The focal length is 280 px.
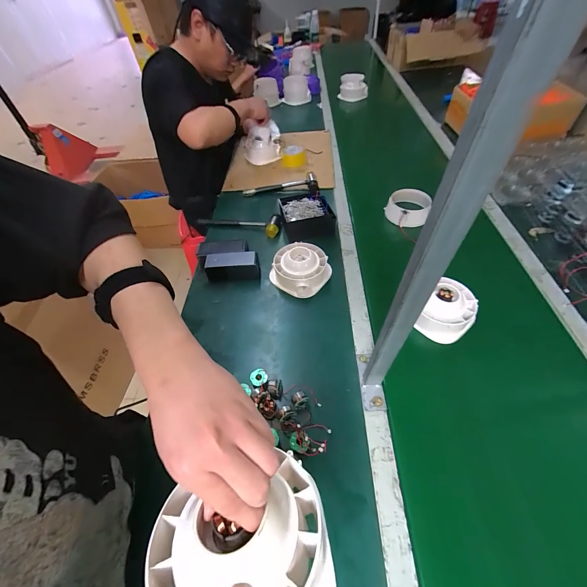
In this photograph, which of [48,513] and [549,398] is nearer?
[48,513]

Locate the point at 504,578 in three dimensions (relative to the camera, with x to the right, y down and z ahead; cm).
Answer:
(30.6, 41.3, 40.6)

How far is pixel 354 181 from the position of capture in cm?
153.8

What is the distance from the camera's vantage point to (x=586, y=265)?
618 millimetres

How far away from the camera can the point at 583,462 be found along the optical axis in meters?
0.457

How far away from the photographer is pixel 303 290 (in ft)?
2.200

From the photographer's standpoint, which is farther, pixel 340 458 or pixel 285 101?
pixel 285 101

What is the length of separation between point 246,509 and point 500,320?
25.46 inches

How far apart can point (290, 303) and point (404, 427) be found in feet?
1.153

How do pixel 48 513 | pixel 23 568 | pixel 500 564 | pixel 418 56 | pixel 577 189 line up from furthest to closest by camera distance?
1. pixel 418 56
2. pixel 577 189
3. pixel 500 564
4. pixel 48 513
5. pixel 23 568

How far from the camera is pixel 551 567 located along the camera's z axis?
1.314 ft

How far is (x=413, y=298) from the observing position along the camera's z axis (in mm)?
313

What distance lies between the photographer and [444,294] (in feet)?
1.889

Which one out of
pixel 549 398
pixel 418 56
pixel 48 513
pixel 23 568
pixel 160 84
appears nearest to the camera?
pixel 23 568

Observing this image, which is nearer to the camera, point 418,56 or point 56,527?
point 56,527

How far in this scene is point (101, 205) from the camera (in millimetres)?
293

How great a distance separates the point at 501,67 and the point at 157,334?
0.292 m

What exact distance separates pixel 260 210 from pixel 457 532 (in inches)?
33.11

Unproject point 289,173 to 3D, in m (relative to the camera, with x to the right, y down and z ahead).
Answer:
(-0.013, -0.449, 1.050)

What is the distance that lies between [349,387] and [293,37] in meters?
2.678

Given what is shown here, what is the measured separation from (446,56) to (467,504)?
192.9cm

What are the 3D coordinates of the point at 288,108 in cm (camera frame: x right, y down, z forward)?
(-2.4, -90.8, 137.0)

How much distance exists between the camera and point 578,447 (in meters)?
0.467
